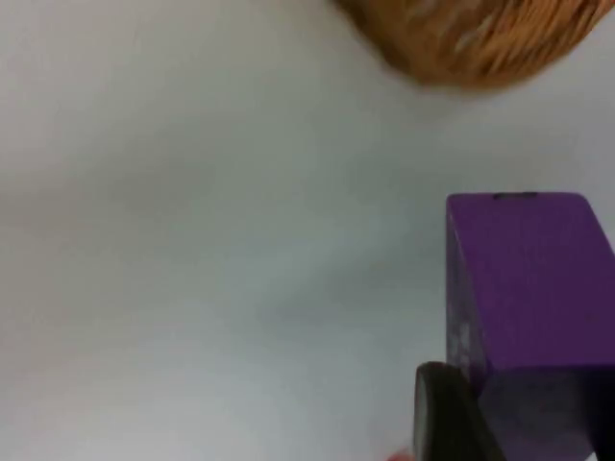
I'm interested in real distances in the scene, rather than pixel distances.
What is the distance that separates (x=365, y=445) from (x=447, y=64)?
248 millimetres

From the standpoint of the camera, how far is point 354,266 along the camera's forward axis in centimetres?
36.7

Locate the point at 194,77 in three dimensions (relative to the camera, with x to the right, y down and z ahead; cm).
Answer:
(-7.1, -10.8, 37.4)

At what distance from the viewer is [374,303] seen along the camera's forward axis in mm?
364

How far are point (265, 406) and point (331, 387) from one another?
4.0 centimetres

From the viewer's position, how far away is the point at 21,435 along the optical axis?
326 mm

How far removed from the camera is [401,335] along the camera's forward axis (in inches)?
14.29

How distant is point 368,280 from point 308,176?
0.077 metres

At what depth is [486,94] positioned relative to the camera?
39.6cm

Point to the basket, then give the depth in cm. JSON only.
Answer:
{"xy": [480, 39], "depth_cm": 39.2}

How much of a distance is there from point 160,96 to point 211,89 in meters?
0.032

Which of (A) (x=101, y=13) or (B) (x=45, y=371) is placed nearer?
(B) (x=45, y=371)

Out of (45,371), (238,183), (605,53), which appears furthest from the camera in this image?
(605,53)

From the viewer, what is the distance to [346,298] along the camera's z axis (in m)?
0.362

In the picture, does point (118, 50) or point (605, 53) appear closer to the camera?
point (118, 50)

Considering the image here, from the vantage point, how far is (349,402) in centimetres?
35.2

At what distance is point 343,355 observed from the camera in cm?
35.6

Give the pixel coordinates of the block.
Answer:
(525,288)

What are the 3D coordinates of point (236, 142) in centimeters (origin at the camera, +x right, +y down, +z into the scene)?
(-4.4, -6.6, 37.1)
